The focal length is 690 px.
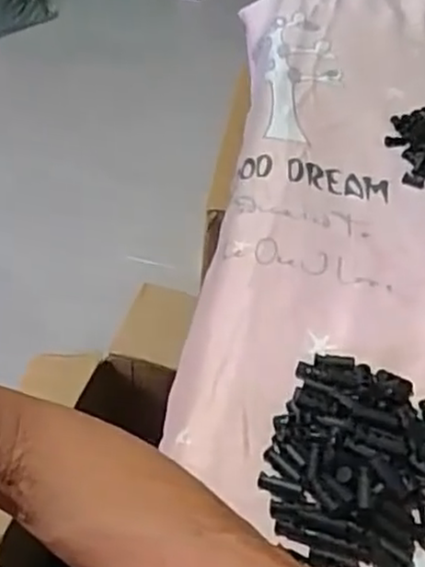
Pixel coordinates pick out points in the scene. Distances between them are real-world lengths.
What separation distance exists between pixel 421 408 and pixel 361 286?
3.95 inches

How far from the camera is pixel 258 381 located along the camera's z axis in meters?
0.43

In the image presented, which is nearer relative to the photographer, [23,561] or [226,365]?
[226,365]

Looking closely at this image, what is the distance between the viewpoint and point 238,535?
0.32 meters

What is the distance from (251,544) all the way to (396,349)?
183mm

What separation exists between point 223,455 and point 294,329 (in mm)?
100

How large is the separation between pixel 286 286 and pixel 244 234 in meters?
0.06

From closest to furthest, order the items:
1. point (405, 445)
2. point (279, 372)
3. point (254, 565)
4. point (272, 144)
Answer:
point (254, 565) → point (405, 445) → point (279, 372) → point (272, 144)

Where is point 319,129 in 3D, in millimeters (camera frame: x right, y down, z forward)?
(89, -130, 597)

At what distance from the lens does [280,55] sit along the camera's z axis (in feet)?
2.26

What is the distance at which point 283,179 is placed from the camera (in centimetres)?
55.3

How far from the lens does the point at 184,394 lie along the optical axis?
43.3 centimetres

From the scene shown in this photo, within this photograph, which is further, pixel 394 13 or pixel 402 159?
pixel 394 13

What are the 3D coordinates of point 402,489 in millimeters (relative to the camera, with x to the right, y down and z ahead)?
(99, 108, 381)

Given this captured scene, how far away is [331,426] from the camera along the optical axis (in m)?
0.40

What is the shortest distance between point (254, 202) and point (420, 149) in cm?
15.2

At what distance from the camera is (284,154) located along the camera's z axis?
1.874ft

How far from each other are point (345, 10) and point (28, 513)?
638mm

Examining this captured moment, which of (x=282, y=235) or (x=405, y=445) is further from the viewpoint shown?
(x=282, y=235)

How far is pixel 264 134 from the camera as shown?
1.931 ft

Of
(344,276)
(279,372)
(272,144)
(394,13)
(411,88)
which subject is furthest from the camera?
(394,13)

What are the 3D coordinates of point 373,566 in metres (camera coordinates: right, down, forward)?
(0.080, 0.143, 0.365)

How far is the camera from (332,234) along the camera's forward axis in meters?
0.52
